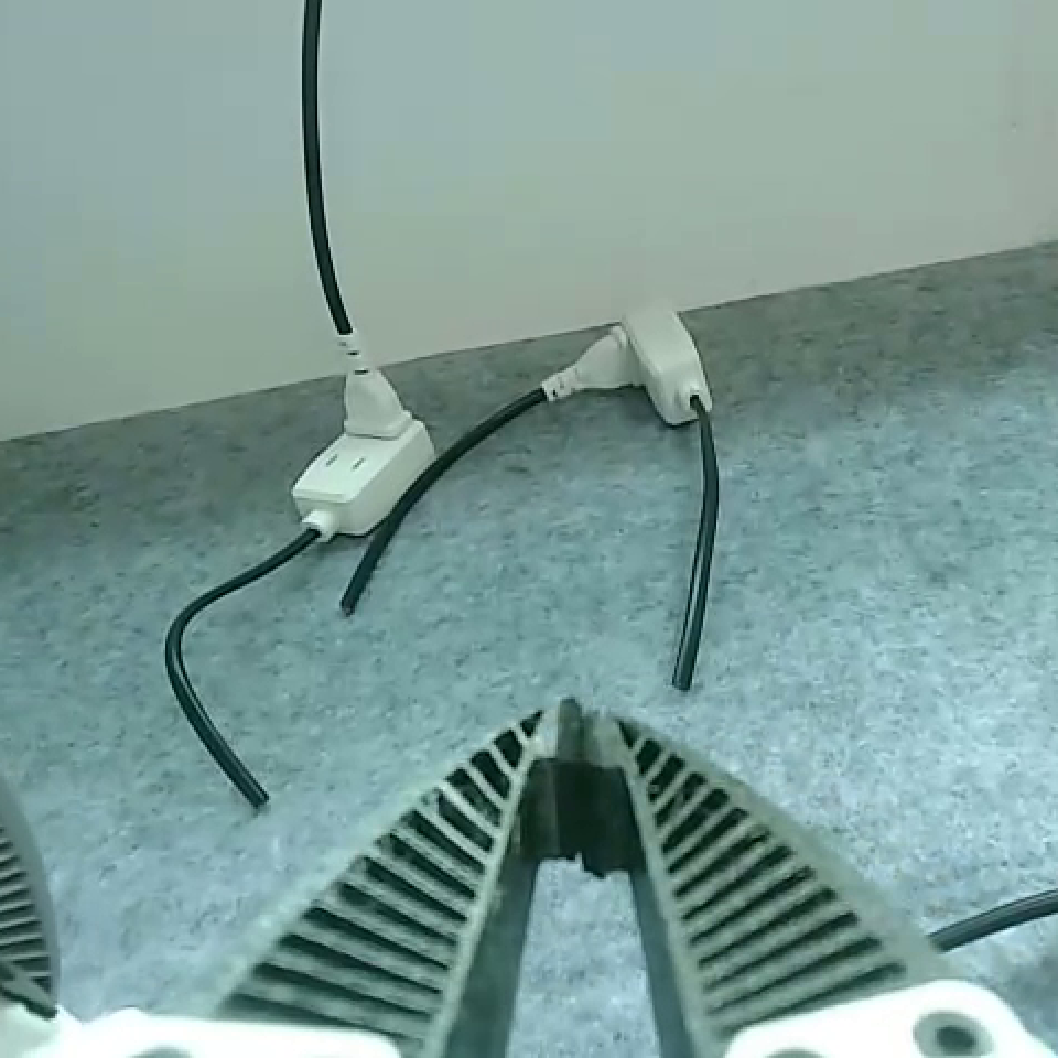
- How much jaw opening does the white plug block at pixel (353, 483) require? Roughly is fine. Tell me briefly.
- 0.03m, roughly.
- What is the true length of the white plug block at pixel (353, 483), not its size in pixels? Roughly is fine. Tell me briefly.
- Best guess, 0.05m.
